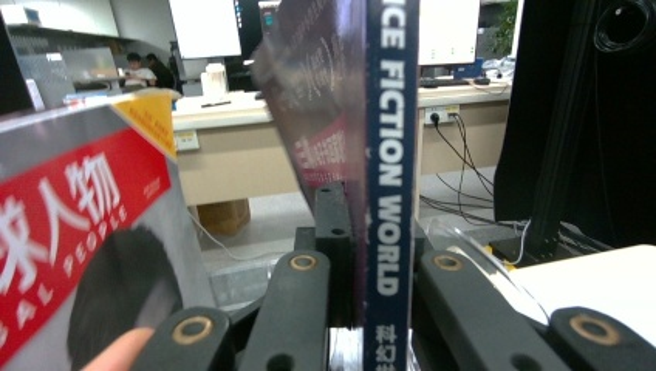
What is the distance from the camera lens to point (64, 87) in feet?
13.207

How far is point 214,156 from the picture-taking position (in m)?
1.439

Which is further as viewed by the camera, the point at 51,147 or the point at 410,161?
the point at 51,147

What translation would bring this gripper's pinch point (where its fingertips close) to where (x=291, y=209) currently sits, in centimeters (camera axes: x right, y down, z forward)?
(-23.9, 14.4, 206.4)

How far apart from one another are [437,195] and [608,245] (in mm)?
996

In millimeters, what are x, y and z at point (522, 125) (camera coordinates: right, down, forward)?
(784, -242, 1341)

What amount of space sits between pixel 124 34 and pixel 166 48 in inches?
21.40

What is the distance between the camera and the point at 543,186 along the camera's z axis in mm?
1368

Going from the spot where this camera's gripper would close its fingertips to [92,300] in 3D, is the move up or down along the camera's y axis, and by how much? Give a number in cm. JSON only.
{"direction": "down", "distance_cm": 4.1}

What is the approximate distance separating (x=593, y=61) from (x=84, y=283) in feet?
4.905

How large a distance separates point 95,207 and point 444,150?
1646mm

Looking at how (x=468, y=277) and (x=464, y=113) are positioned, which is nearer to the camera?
(x=468, y=277)

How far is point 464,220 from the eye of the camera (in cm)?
188.2

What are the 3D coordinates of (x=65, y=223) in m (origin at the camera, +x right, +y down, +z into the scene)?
(-0.104, 0.015, 0.132)

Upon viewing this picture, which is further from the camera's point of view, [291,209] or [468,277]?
[291,209]

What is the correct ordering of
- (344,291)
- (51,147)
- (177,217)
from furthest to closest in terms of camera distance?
1. (177,217)
2. (51,147)
3. (344,291)

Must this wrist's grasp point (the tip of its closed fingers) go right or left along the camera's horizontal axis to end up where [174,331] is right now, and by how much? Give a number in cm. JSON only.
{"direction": "left", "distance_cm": 3.5}

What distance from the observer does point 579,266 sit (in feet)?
1.500

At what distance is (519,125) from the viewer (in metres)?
1.343

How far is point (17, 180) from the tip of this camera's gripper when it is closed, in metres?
0.116

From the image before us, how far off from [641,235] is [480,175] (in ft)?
2.251

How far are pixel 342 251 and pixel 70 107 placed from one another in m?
0.157

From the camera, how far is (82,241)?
0.461ft

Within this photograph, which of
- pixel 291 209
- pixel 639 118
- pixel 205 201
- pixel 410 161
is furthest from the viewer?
pixel 291 209

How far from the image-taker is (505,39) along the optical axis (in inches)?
146.53

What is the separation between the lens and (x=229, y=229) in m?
1.891

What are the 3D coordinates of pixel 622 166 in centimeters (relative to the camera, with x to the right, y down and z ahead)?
(103.1, -6.9, 116.0)
